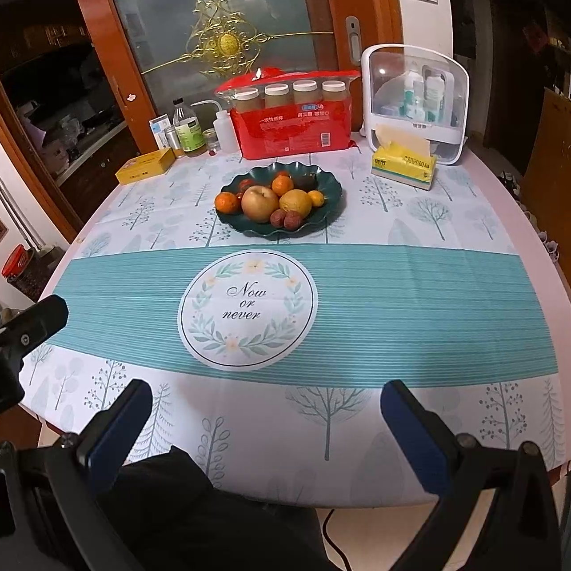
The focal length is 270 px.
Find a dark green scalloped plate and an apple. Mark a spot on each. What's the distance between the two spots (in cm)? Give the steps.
Dark green scalloped plate: pixel (330, 205), depth ≈ 44.6 cm
Apple: pixel (260, 204), depth ≈ 42.6 cm
Offset across the image ≈ 12.2 cm
Depth offset = 44.6 − 42.6 = 2.0 cm
Straight-line distance = √(offset across the image² + depth offset²) = √(12.2² + 2.0²) = 12.4 cm
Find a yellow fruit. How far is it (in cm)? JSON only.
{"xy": [295, 202], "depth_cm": 42.4}
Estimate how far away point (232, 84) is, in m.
0.47
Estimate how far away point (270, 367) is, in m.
0.32
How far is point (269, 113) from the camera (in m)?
0.51
